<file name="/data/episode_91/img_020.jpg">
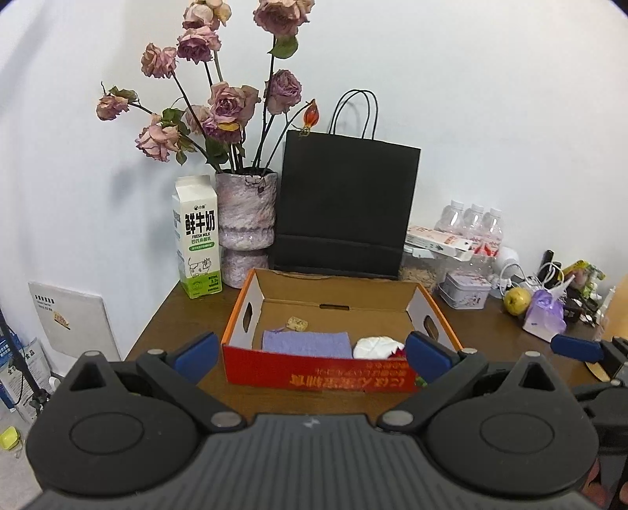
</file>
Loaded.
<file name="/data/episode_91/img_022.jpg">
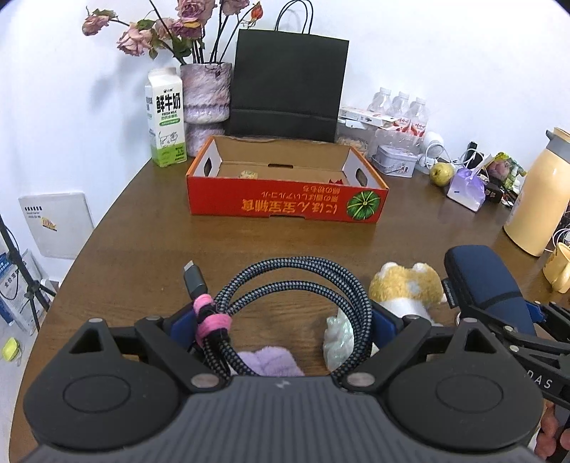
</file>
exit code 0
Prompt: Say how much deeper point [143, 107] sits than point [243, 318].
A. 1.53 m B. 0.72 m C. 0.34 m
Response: C. 0.34 m

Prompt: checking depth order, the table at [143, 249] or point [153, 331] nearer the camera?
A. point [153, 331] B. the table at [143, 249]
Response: A. point [153, 331]

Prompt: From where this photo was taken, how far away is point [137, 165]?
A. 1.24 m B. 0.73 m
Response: B. 0.73 m

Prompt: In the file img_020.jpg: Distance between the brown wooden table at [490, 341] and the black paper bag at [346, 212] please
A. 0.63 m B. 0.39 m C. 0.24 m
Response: B. 0.39 m

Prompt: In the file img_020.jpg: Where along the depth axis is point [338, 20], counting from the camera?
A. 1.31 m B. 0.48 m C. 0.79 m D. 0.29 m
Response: B. 0.48 m

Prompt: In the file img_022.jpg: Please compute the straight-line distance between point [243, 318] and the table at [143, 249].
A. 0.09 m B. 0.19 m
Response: B. 0.19 m

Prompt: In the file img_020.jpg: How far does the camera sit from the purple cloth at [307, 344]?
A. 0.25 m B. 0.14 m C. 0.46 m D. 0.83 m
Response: C. 0.46 m

